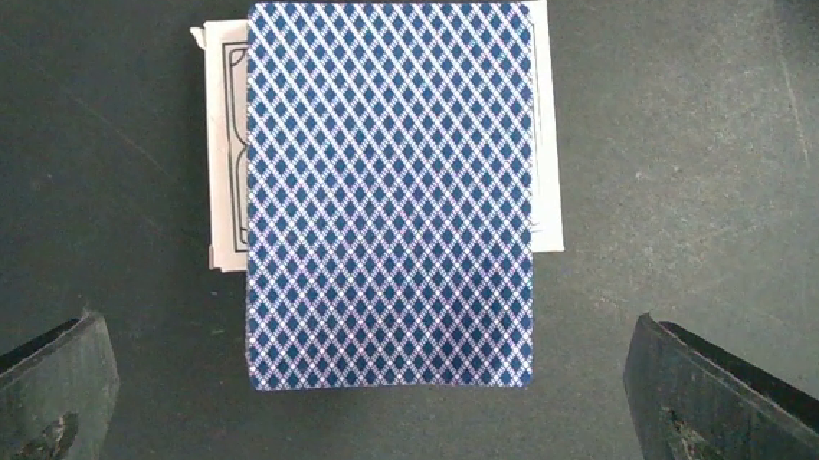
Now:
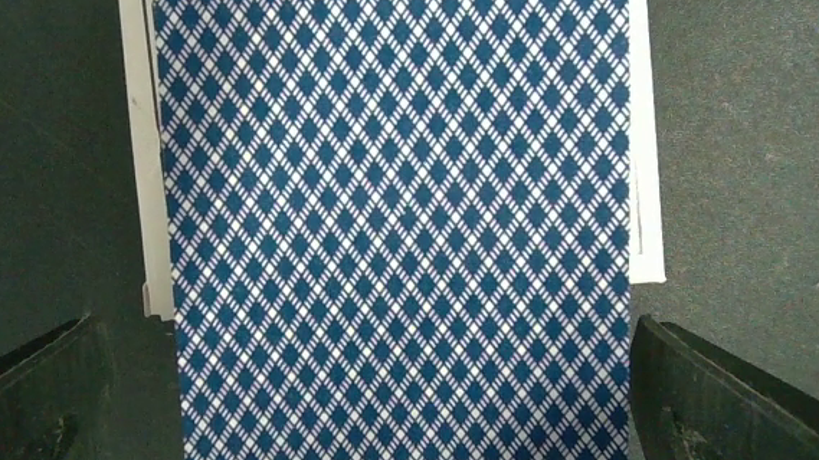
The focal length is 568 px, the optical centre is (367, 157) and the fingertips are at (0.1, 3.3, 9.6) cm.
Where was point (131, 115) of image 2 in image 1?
[209, 129]
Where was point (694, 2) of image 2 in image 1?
[587, 69]
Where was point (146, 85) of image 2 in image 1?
[221, 109]
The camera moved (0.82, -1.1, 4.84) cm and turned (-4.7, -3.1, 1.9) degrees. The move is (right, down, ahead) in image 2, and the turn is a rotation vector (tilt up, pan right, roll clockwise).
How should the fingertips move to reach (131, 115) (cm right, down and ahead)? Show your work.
Same point in image 1: (209, 129)
Lens distortion: small
Corrected for the turn = (209, 129) rotated by (4.7, 3.1, -1.9) degrees = (239, 87)
Disparity in x = 239 − 131 = 108 px
Pixels from centre = 239 − 367 = -128 px
Depth = (focal length × move right − pixels from centre × move ahead) ÷ disparity = (568 × 0.82 − (-128) × 4.84) ÷ 108 = (465.76 − (-619.52)) ÷ 108 = 1085.28 ÷ 108 = 10.0 cm
Right of the camera = (x − centre x) × depth ÷ focal length = (131 − 367) × 10.0 ÷ 568 = -4.2 cm
Down from the camera = (y − centre y) × depth ÷ focal length = (115 − 157) × 10.0 ÷ 568 = -0.7 cm
Offset = (right, down, depth) − fingertips = (-4.2, -0.7, 10.0) − (0.1, 3.3, 9.6) = (-4.3, -4.0, 0.4) cm
Would the fingertips close on that exact spot? no
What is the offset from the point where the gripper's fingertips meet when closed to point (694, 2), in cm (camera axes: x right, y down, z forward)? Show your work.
Same point in image 1: (587, 69)
Lens distortion: small
Corrected for the turn = (587, 69) rotated by (4.7, 3.1, -1.9) degrees = (623, 10)
Disparity in x = 623 − 694 = -71 px
Pixels from centre = 623 − 367 = 256 px
Depth = (focal length × move right − pixels from centre × move ahead) ÷ disparity = (568 × 0.82 − 256 × 4.84) ÷ (-71) = (465.76 − 1239.04) ÷ (-71) = -773.28 ÷ (-71) = 10.9 cm
Right of the camera = (x − centre x) × depth ÷ focal length = (694 − 367) × 10.9 ÷ 568 = 6.3 cm
Down from the camera = (y − centre y) × depth ÷ focal length = (2 − 157) × 10.9 ÷ 568 = -3.0 cm
Offset = (right, down, depth) − fingertips = (6.3, -3.0, 10.9) − (0.1, 3.3, 9.6) = (6.2, -6.3, 1.3) cm
Would the fingertips close on that exact spot? no
